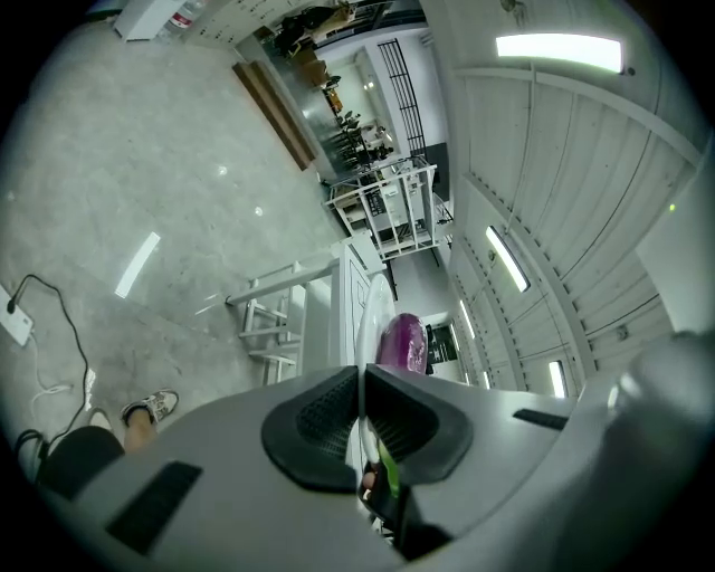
the surface at (x=230, y=380) camera range: 2.4 ft
the surface at (x=335, y=177) to the surface at (x=403, y=168) dist: 4.2 ft
sensor-to-surface at (x=403, y=168) distance: 8.4 ft
measured depth of the surface at (x=468, y=356): 13.6 ft
the surface at (x=249, y=167) depth from viewpoint: 4.1 ft
estimated depth of the surface at (x=314, y=164): 9.1 ft
range to the surface at (x=269, y=342): 3.6 ft
